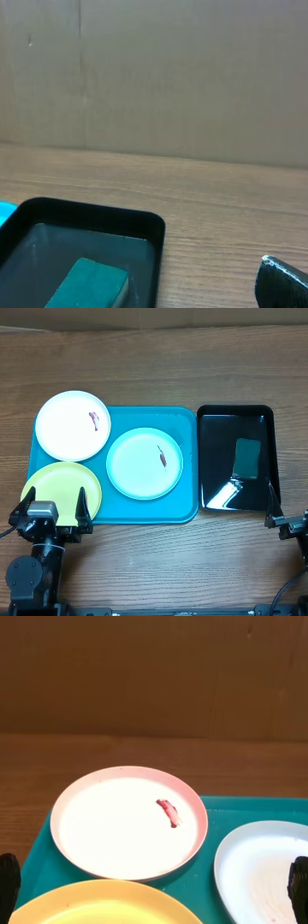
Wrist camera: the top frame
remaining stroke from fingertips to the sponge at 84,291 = 126 mm
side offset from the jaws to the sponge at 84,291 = Left by 27 mm
